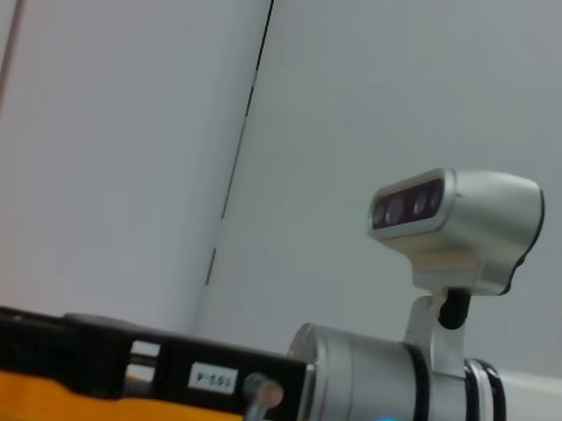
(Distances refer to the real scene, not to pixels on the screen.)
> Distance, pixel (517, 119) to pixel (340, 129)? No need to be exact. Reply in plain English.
Around 185 millimetres.
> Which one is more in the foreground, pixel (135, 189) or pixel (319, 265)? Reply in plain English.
pixel (135, 189)
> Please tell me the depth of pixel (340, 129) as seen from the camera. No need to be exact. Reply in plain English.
856 millimetres.
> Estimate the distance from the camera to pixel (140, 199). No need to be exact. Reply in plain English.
The camera is 713 millimetres from pixel (140, 199).
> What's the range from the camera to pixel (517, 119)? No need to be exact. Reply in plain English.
Close to 790 millimetres.
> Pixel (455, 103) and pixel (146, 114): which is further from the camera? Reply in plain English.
Probably pixel (455, 103).
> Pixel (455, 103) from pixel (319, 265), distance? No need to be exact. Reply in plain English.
Best guess: 222 millimetres.
